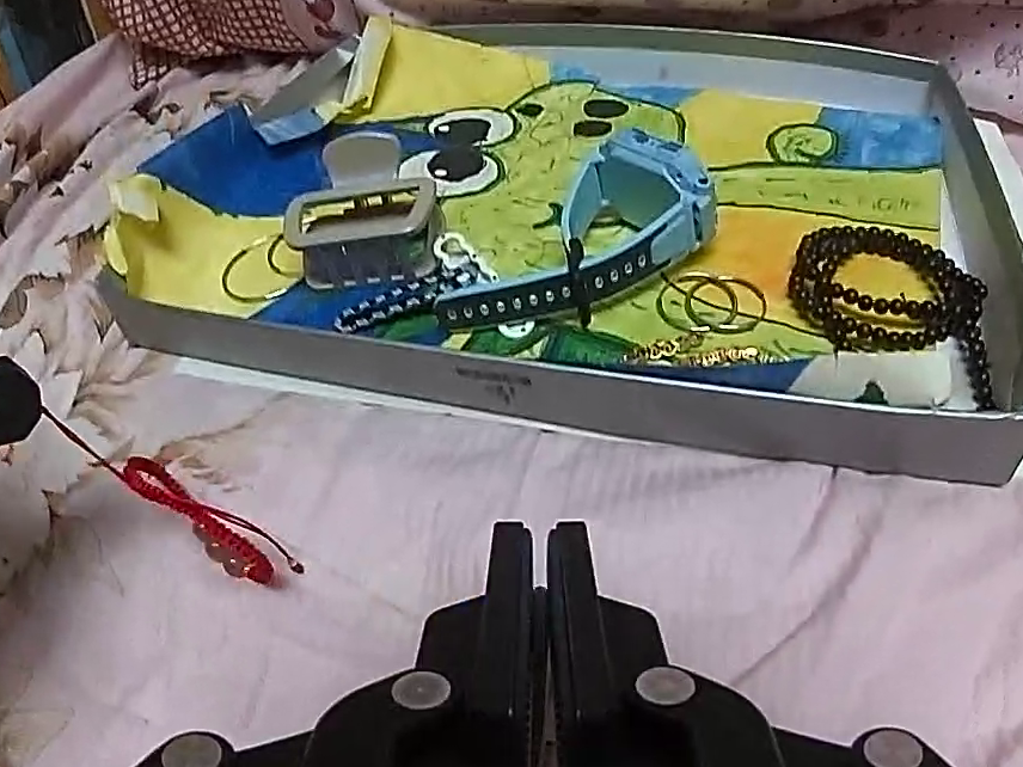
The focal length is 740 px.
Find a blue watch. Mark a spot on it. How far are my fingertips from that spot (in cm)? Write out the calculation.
Where the fingertips would meet: pixel (539, 559), depth ≈ 12.9 cm
Blue watch: pixel (655, 184), depth ≈ 26.3 cm
Forward = object depth - fingertip depth = 26.3 - 12.9 = 13.4 cm
Right of the fingertips ≈ 4.4 cm
Down from the fingertips ≈ -10.0 cm
Straight-line distance = sqrt(forward^2 + right^2 + down^2) = sqrt(13.4^2 + 4.4^2 + (-10.0)^2) = 17.3 cm
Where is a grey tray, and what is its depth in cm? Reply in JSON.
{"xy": [881, 439], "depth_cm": 18.8}
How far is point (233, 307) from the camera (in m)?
0.29
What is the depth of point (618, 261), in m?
0.25
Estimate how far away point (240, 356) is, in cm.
25.7
